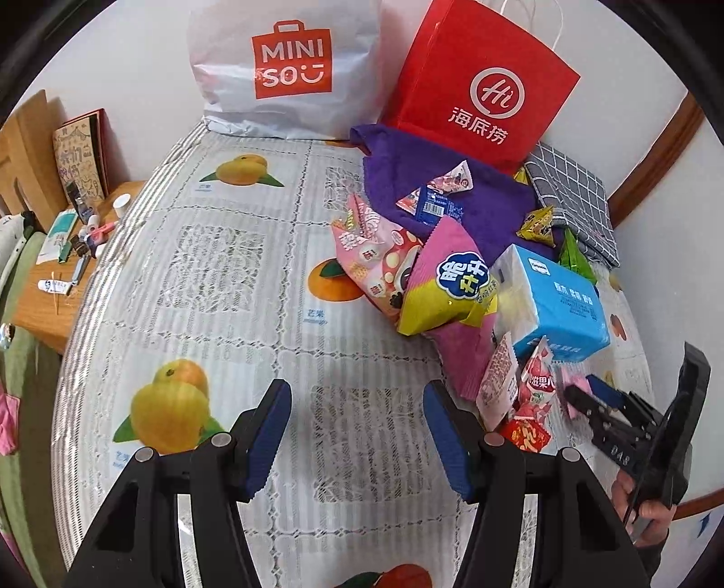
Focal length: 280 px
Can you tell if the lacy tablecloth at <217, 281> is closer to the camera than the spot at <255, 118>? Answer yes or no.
Yes.
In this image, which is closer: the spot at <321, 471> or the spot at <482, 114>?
spot at <321, 471>
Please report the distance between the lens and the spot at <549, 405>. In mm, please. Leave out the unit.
192
